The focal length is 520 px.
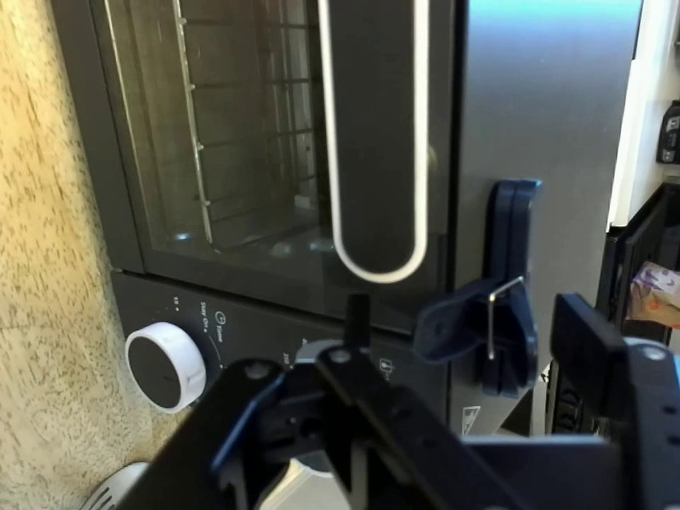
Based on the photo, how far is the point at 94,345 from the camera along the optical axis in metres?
0.295

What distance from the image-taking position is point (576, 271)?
279 millimetres

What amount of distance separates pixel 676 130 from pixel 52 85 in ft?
6.032

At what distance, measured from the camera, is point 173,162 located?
8.80 inches

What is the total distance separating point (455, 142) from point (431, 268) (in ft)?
0.136

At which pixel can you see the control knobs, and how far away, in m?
[165,369], 0.236 m

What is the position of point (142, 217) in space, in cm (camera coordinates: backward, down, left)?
(-24.0, -1.7, 8.9)

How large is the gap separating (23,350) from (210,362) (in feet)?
0.331

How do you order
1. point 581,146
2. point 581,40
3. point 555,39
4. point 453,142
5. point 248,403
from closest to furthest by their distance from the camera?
1. point 248,403
2. point 453,142
3. point 555,39
4. point 581,40
5. point 581,146

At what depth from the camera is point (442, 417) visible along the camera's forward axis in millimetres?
184

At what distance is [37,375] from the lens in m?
0.276

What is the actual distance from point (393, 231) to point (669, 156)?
187.8cm

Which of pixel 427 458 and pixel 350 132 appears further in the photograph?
pixel 350 132

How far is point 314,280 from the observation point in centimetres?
20.2

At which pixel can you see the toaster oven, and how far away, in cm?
(545, 121), 19.8 cm

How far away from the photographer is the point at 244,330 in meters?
0.224

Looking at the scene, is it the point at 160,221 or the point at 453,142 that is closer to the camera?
the point at 453,142

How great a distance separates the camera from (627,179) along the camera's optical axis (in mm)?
1374

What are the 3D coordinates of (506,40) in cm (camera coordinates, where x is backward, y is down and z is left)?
(-15.8, -6.6, -5.1)
